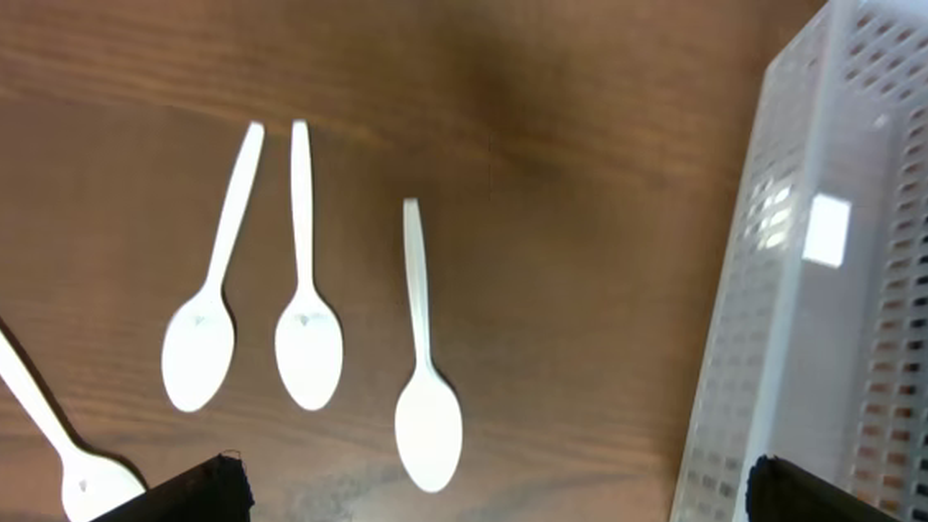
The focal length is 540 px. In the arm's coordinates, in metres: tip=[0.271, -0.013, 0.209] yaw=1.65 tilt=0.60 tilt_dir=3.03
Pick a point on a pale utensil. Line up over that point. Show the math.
Pale utensil: at (99, 483)
Where the gripper would land: (441, 406)
Error right in the picture ≈ -0.183 m
Error up in the picture ≈ -0.043 m
Picture right, in the arm's axes = (cos(yaw), sin(yaw)) = (cos(1.65), sin(1.65)) = (-0.079, 0.997)
Picture up, in the arm's axes = (-sin(yaw), cos(yaw)) = (-0.997, -0.079)
Move = error right * picture right + error up * picture up = -0.183 * (-0.079, 0.997) + (-0.043) * (-0.997, -0.079) = (0.057, -0.179) m
Target = tip + move = (0.271, -0.013) + (0.057, -0.179) = (0.328, -0.192) m
Distance to move = sqrt(0.057^2 + (-0.179)^2) = 0.188 m
Lined up to begin with (within 0.02 m)? 0.188 >= 0.02, so no
